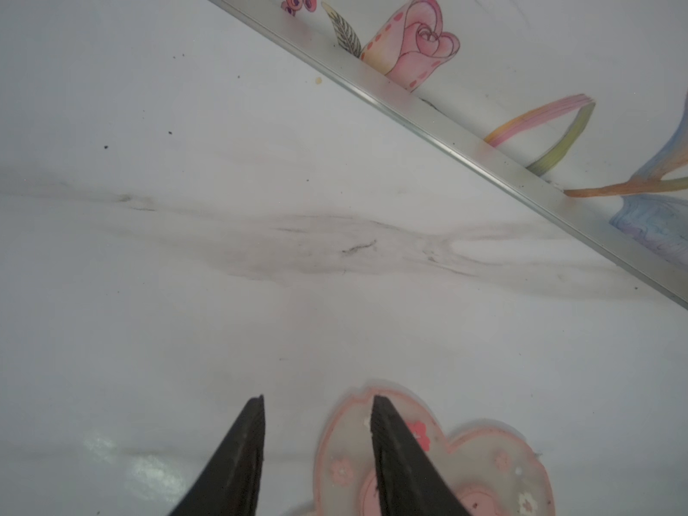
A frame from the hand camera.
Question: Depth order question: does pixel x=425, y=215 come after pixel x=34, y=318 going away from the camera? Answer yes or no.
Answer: Yes.

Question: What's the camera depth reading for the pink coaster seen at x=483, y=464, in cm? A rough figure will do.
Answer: 15 cm.

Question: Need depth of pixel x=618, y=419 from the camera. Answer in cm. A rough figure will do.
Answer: 17 cm.

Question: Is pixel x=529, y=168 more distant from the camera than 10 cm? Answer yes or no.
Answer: Yes.

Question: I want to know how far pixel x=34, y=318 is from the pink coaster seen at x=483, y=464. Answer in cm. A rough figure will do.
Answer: 21 cm.

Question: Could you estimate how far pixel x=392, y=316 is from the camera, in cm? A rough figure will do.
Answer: 15 cm.

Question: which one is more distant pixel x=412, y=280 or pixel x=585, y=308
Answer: Pixel x=585, y=308.

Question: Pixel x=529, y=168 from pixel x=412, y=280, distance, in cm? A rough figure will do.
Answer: 14 cm.

